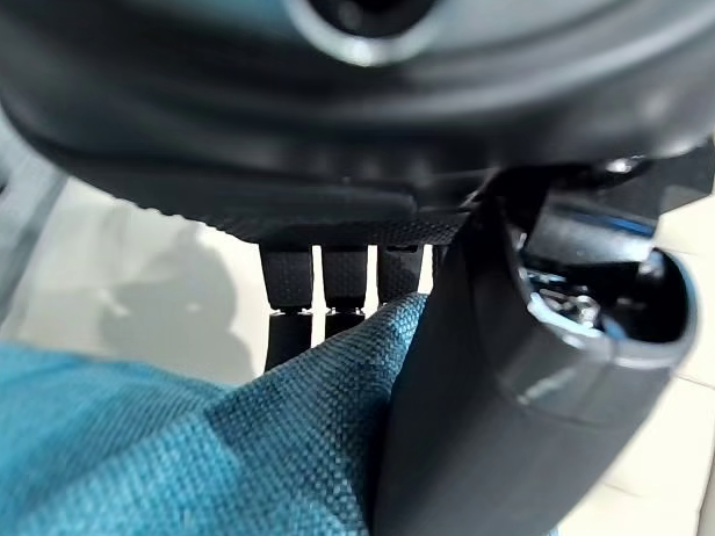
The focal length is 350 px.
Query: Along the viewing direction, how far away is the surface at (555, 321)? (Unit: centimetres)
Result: 4.9
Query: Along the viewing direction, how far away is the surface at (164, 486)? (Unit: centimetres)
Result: 7.2
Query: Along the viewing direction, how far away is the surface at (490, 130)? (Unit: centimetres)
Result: 5.1
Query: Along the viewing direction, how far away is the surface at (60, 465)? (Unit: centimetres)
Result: 7.8
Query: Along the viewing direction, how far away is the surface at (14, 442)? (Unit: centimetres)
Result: 8.3
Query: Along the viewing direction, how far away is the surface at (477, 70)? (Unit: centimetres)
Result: 4.6
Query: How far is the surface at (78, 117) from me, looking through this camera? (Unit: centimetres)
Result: 5.6
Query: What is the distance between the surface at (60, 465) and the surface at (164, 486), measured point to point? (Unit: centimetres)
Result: 2.6
